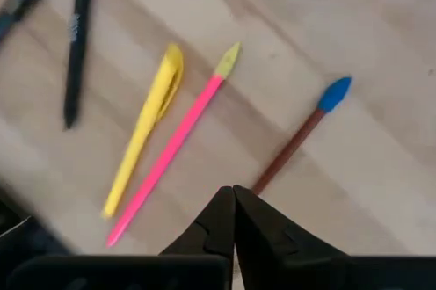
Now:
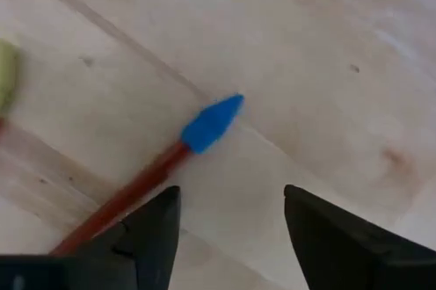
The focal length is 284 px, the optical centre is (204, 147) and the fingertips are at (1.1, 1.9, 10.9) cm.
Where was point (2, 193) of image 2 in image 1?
[218, 117]
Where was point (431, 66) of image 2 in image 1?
out of view
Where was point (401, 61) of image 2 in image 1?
out of view
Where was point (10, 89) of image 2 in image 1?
[234, 65]
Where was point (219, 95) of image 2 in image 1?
[339, 77]
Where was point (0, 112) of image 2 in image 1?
[227, 76]
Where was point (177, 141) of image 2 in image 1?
[315, 108]
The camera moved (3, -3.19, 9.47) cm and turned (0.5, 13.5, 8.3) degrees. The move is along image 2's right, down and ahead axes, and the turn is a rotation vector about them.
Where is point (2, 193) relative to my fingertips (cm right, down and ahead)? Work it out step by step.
Same point in image 1: (218, 117)
Lens distortion: small
Corrected for the turn = (218, 117) rotated by (-0.5, -13.5, -8.3) degrees = (146, 122)
Parallax in x = 146 − 2 = 144 px
Pixels from centre = 146 − 204 = -58 px
Depth = (focal length × move right − pixels from centre × move ahead) ÷ parallax = (284 × 3 − (-58) × 9.47) ÷ 144 = (852 − (-549.26)) ÷ 144 = 1401.26 ÷ 144 = 9.7 cm
Right of the camera = (x − centre x) × depth ÷ focal length = (2 − 204) × 9.7 ÷ 284 = -6.9 cm
Down from the camera = (y − centre y) × depth ÷ focal length = (193 − 147) × 9.7 ÷ 284 = 1.6 cm
From the fingertips = (right, down, depth) − fingertips = (-6.9, 1.6, 9.7) − (1.1, 1.9, 10.9) = (-8.0, -0.3, -1.2) cm
Would the fingertips close on that exact spot? no
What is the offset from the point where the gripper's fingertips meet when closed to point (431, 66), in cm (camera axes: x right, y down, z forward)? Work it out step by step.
Same point in image 1: out of view, so can't triangulate
Depth by eye ≈ 11.5 cm
Right of the camera = (x − centre x) × depth ÷ focal length = (431 − 204) × 11.5 ÷ 284 = 9.2 cm
Down from the camera = (y − centre y) × depth ÷ focal length = (66 − 147) × 11.5 ÷ 284 = -3.3 cm
From the fingertips = (right, down, depth) − fingertips = (9.2, -3.3, 11.5) − (1.1, 1.9, 10.9) = (8.1, -5.2, 0.6) cm
Would the fingertips close on that exact spot? no
